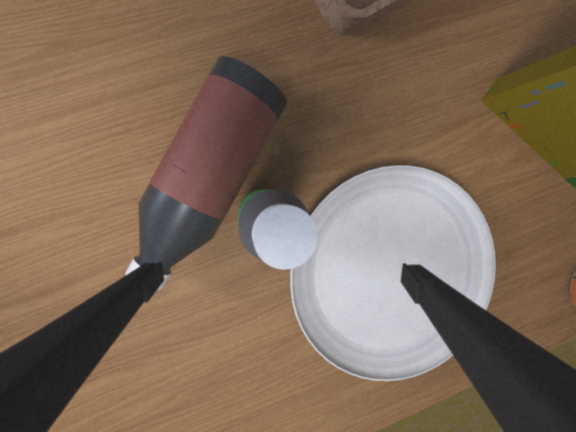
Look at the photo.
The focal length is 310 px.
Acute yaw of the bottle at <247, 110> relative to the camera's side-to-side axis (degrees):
61
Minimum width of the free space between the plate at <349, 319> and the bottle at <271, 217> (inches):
0.5
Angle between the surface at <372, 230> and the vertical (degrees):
90
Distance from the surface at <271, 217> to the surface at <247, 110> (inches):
4.1
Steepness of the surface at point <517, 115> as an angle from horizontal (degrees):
90
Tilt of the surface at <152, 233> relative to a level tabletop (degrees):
33
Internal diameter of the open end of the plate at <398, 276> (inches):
7.9
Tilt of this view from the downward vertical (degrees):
10
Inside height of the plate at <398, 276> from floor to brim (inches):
0.5
